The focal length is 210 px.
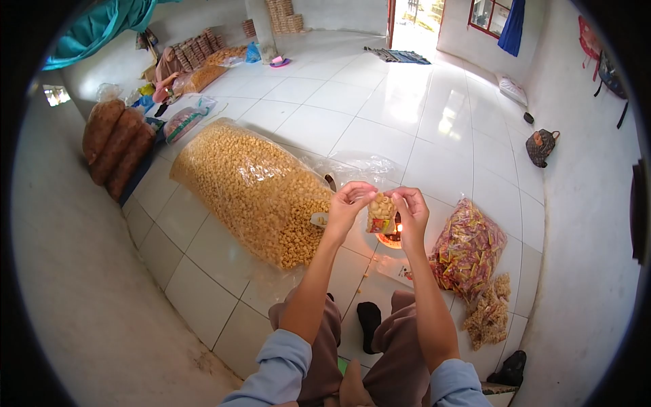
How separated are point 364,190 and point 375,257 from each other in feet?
1.615

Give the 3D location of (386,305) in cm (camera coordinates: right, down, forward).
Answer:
(21.6, 34.8, 69.5)

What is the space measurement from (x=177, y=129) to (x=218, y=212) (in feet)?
3.644

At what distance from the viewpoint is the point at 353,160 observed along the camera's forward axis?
1.016 metres

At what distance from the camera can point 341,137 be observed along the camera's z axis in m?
1.119

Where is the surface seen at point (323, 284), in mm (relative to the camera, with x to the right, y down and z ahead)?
(-8, 124, 340)

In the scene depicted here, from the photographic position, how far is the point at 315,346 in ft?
1.127

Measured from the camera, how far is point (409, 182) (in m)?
0.929

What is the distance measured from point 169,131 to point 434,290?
73.76 inches

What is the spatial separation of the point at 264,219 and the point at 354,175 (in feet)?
1.347

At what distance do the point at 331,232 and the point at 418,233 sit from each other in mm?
150

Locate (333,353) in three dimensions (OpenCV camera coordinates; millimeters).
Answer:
(11, 306, 374)

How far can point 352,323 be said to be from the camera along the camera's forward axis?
66.9 cm

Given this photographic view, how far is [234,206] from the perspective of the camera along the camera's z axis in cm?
73.8

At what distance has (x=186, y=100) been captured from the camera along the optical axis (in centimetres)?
160.5

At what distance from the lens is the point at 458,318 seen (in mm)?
666

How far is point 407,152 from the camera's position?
3.600ft

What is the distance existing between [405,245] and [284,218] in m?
0.550
